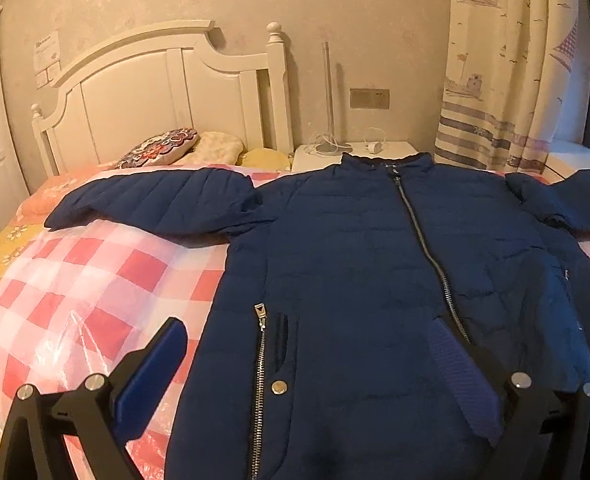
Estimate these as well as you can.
Operator: What's the distance to the pink-and-white checked bedspread seen at x=86, y=276 from the camera position?
A: 319 mm
B: 166 mm
Robot: A
Operator: The pink-and-white checked bedspread seen at x=86, y=276 and pixel x=191, y=214: distance?
A: 100 mm
B: 54 mm
C: 29 mm
D: 187 mm
Robot: D
Operator: Which is the more faraway one, pixel x=191, y=214 or pixel x=336, y=388?
A: pixel x=191, y=214
B: pixel x=336, y=388
Robot: A
Operator: Tell me how far into the scene pixel x=244, y=281 sits, measured from the camera.
A: 3296 mm
B: 333 mm
C: 714 mm
D: 1535 mm
Robot: B
Operator: Distance from camera to pixel x=386, y=166 minus distance to pixel x=213, y=303: what is it?
A: 451 mm
B: 1305 mm
C: 767 mm
D: 265 mm
Robot: D
Operator: Is pixel x=142, y=183 or pixel x=71, y=166 the nearer one?
A: pixel x=142, y=183
B: pixel x=71, y=166
Robot: A
Operator: Straight-line distance, pixel x=71, y=166 to pixel x=244, y=281?
A: 2670 mm
B: 1703 mm
Robot: B
